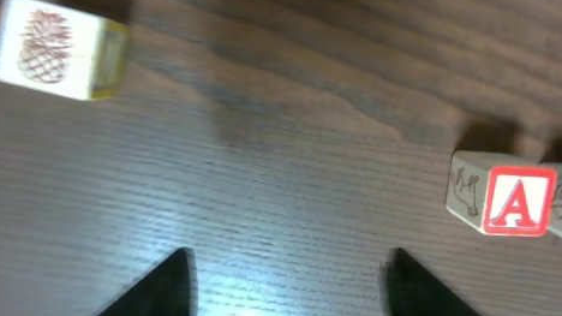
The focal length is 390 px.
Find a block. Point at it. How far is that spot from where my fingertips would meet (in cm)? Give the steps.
Where the fingertips would meet: pixel (282, 270), depth ≈ 9.5 cm
Block: pixel (60, 46), depth ≈ 13.0 cm
Ahead = object depth − fingertip depth = 13.0 − 9.5 = 3.5 cm
Right of the fingertips ≈ -7.5 cm
Down from the fingertips ≈ -6.3 cm
Straight-line distance = √(ahead² + right² + down²) = √(3.5² + (-7.5)² + (-6.3)²) = 10.4 cm
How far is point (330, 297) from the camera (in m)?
0.189
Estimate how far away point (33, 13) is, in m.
0.128
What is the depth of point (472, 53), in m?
0.178
